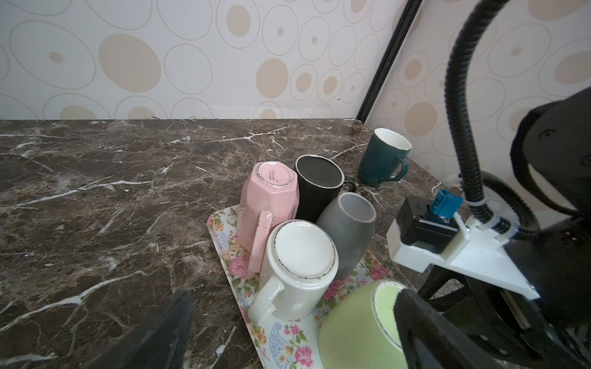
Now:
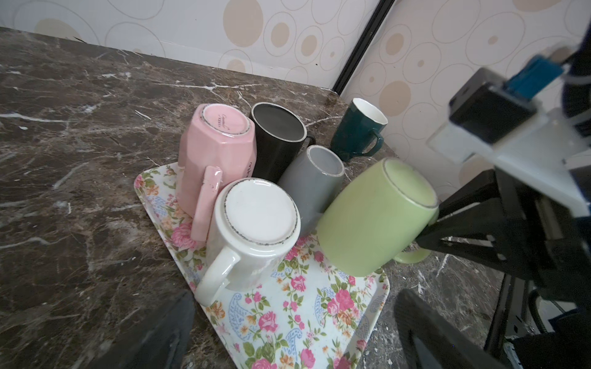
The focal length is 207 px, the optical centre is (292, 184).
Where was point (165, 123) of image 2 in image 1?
[217, 173]
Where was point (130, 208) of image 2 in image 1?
[197, 245]
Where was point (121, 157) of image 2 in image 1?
[188, 205]
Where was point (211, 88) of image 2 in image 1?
[249, 137]
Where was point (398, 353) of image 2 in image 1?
out of view
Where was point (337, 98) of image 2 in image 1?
[362, 126]
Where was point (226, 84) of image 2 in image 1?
[261, 131]
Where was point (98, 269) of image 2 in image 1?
[179, 294]
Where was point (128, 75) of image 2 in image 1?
[188, 138]
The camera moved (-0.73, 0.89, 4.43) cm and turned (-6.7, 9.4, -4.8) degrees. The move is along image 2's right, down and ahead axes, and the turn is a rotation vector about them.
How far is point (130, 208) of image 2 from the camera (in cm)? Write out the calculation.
Match in image 1: (197, 245)
Lens distortion: small
Corrected for the turn = (197, 245) rotated by (6.7, -9.4, 4.8) degrees = (151, 214)
Shift in x = 151 − 130 = 21 px
Pixels from centre = 151 − 292 = -141 px
Depth = (focal length × move right − pixels from centre × move ahead) / shift = (207 × (-0.73) − (-141) × 4.43) / 21 = (-151.11 − (-624.63)) / 21 = 473.52 / 21 = 22.5 cm
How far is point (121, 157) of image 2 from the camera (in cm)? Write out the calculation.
Match in image 1: (188, 205)
Lens distortion: small
Corrected for the turn = (188, 205) rotated by (6.7, -9.4, 4.8) degrees = (141, 170)
Shift in x = 141 − 121 = 20 px
Pixels from centre = 141 − 292 = -151 px
Depth = (focal length × move right − pixels from centre × move ahead) / shift = (207 × (-0.73) − (-151) × 4.43) / 20 = (-151.11 − (-668.93)) / 20 = 517.82 / 20 = 25.9 cm
